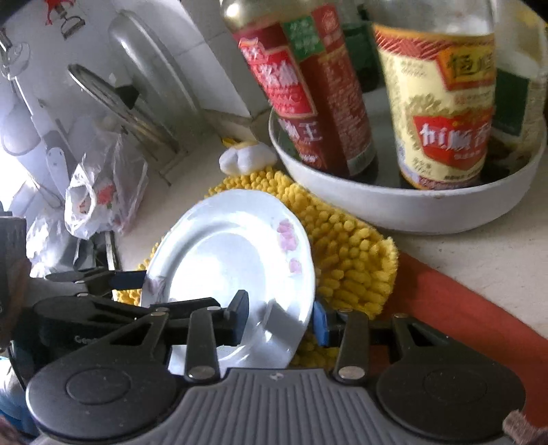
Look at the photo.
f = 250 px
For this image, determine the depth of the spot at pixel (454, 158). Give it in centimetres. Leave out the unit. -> 10.7
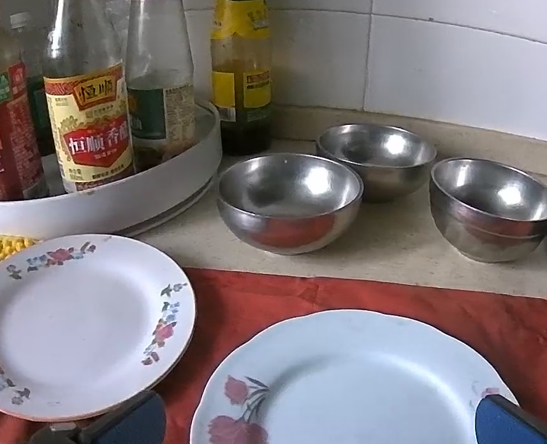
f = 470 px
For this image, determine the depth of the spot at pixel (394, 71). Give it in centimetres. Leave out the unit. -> 53.7
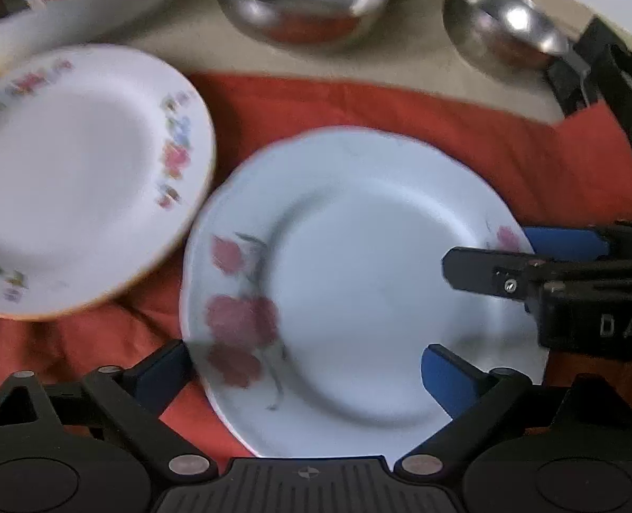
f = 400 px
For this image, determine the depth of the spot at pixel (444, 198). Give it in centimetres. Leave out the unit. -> 18.1
